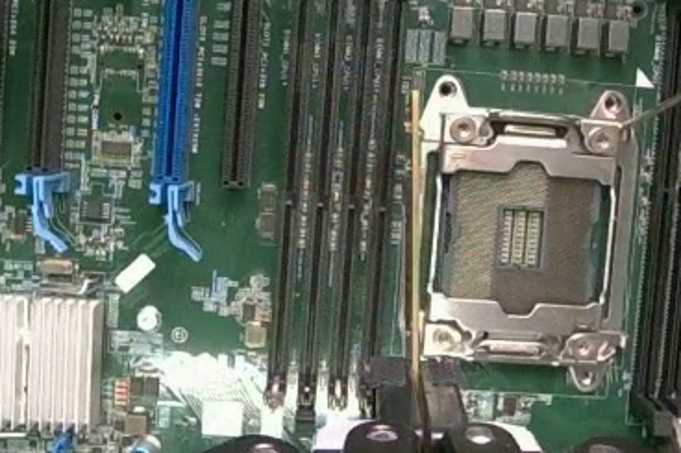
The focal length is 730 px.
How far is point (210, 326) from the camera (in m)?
0.242
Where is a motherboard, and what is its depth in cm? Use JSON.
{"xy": [324, 61], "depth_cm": 23.8}
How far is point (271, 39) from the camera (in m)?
0.239
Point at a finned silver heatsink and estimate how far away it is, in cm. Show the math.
Location: (24, 348)
Edge pixels: (23, 427), (28, 296)
Apparent size = sqrt((28 - 23)^2 + (427 - 296)^2) = 131 px
Actual size: about 4.3 cm
Distance = focal length * actual size / apparent size = 730 * 4.3 / 131 = 24.0 cm
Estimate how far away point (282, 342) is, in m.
0.241
